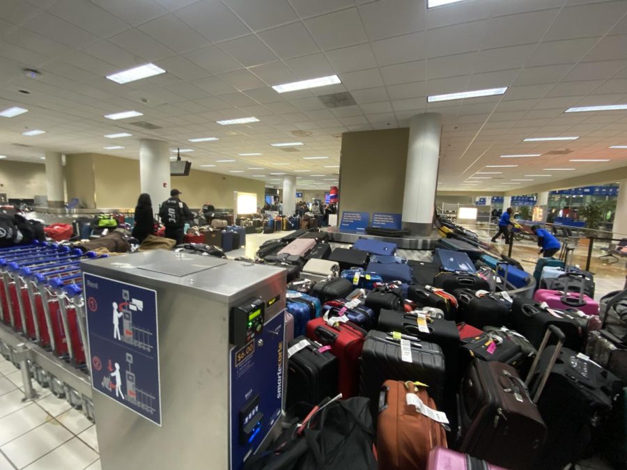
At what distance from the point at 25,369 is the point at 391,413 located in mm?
2396

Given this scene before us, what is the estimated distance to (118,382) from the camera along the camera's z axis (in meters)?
1.01

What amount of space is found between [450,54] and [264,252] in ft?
12.9

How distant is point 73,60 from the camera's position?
3990 millimetres

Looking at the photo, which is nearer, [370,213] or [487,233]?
[370,213]

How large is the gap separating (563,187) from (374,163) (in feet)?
55.2

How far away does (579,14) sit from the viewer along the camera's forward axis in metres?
2.67

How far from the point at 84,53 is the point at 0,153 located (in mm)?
16448

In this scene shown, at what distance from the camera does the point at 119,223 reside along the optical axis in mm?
7949

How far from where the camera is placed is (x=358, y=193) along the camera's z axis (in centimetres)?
796

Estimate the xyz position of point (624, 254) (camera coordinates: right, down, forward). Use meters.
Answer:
(10.00, 0.63, 8.46)

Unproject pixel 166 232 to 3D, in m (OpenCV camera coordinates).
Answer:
(-3.20, -0.05, 5.72)

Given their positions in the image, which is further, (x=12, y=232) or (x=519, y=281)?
(x=519, y=281)

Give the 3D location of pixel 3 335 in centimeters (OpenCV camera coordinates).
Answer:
(-233, 75, 197)

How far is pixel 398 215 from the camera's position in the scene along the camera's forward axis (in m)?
7.21

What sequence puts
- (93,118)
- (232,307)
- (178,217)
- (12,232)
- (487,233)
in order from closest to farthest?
(232,307) → (12,232) → (178,217) → (93,118) → (487,233)

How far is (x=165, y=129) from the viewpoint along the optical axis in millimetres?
7969

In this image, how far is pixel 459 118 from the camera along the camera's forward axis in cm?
606

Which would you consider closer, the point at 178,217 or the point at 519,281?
the point at 519,281

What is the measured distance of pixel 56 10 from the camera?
290 cm

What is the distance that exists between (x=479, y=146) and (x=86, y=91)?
10.5 metres

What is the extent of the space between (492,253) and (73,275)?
6.50m

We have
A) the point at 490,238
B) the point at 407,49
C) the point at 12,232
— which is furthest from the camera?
the point at 490,238
